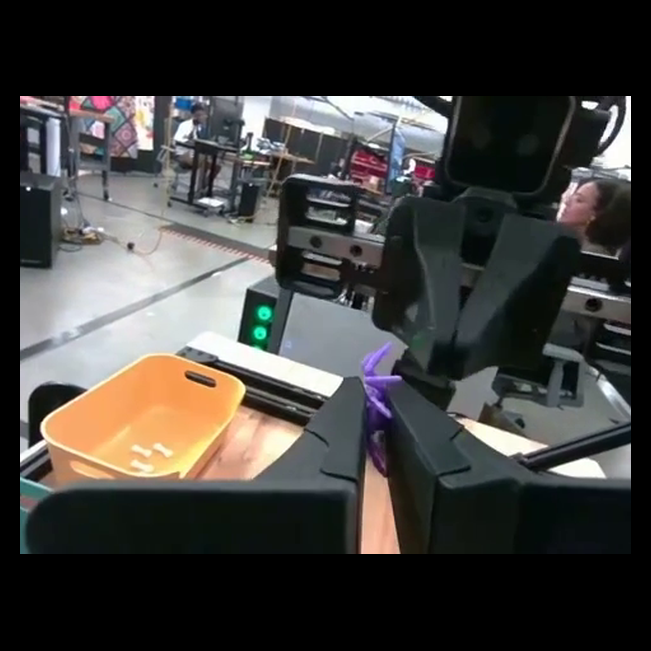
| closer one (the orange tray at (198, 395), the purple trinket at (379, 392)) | the purple trinket |
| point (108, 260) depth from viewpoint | 336cm |
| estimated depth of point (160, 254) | 381cm |
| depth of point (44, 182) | 298cm |
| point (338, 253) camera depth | 20cm |
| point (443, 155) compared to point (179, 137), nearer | point (443, 155) |
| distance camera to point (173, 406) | 56cm |
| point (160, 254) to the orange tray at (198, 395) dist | 361cm |
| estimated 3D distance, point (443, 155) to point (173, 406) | 49cm |
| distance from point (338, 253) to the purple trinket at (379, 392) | 11cm |
